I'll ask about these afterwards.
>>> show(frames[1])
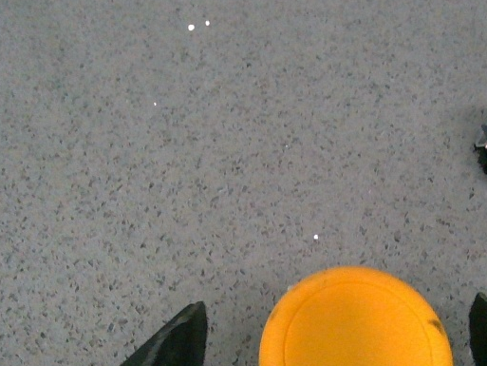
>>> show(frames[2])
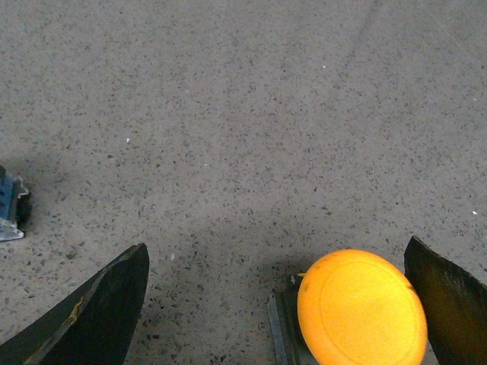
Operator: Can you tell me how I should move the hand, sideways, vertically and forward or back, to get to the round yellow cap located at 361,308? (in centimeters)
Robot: 2.4 right, 0.1 down, 2.2 back
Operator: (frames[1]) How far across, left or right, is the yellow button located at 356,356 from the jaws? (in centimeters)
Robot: 0.3 right
